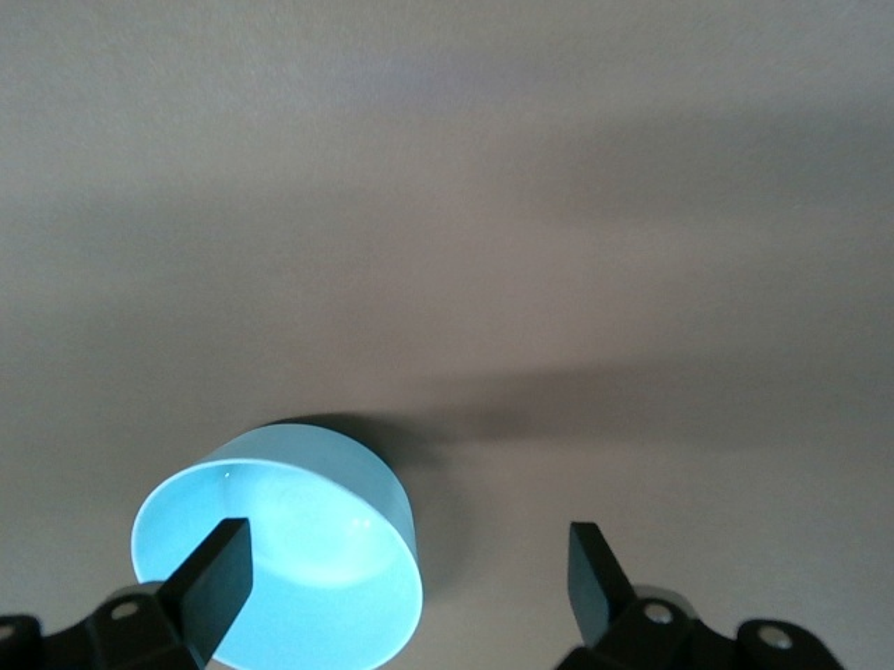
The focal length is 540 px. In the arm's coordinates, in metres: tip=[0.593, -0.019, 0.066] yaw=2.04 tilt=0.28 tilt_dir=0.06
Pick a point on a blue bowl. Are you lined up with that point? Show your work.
Blue bowl: pixel (302, 550)
Going straight down, the gripper lands at: (441, 417)
Gap right in the image: about -0.069 m
Gap up in the image: about -0.077 m
Image right, in the arm's axes = (cos(yaw), sin(yaw)) = (cos(2.04), sin(2.04)) = (-0.452, 0.892)
Image up, in the arm's axes = (-sin(yaw), cos(yaw)) = (-0.892, -0.452)
Move = gap right * image right + gap up * image up = -0.069 * (-0.452, 0.892) + (-0.077) * (-0.892, -0.452) = (0.100, -0.027) m
Target = tip + move = (0.593, -0.019) + (0.100, -0.027) = (0.693, -0.046) m
Distance to move = sqrt(0.100^2 + (-0.027)^2) = 0.104 m
Lined up (within 0.02 m)? 0.104 >= 0.02, so no
